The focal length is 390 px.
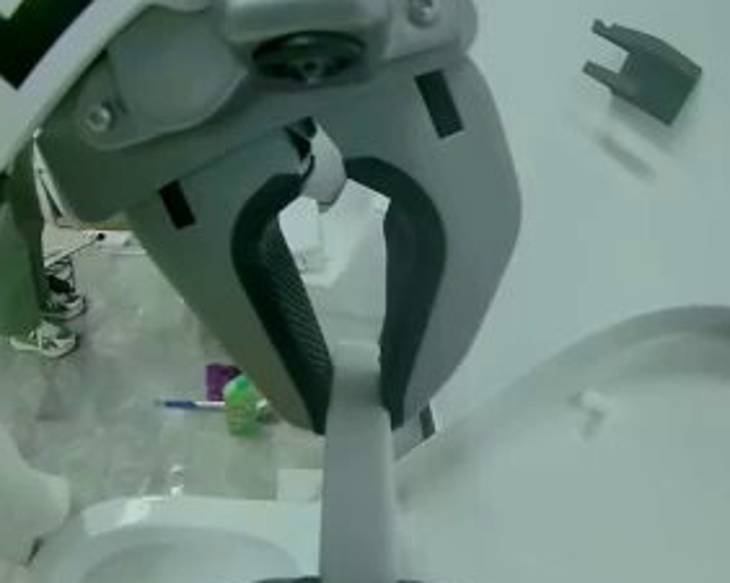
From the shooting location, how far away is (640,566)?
18.2 centimetres

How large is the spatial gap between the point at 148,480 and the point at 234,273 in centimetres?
98.9

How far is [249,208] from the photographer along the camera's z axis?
0.103 metres

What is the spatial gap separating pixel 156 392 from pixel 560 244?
42.89 inches

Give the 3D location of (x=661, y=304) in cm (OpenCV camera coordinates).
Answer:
(39.7, -0.2, 45.8)

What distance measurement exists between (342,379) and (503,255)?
3.07 inches

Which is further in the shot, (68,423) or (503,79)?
(503,79)

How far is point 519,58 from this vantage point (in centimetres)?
98.2

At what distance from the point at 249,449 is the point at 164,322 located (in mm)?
569

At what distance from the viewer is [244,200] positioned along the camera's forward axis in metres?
0.100

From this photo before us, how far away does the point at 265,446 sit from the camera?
3.163 feet

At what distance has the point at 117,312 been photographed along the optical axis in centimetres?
123.7

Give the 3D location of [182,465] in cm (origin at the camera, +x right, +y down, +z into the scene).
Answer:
(-47.6, 42.4, 87.6)

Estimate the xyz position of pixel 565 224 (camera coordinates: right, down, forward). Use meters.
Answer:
(0.377, -0.140, 0.712)

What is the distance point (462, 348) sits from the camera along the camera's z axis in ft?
0.408

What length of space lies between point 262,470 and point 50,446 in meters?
0.592

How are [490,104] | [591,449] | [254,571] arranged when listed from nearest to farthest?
[490,104]
[591,449]
[254,571]

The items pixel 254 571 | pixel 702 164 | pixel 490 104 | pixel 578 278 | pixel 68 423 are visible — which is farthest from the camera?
pixel 68 423

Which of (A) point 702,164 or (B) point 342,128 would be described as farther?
(A) point 702,164

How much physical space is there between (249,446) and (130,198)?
997 millimetres

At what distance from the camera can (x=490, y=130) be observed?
9.4 centimetres

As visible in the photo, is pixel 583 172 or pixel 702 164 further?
pixel 583 172

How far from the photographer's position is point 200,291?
0.368ft
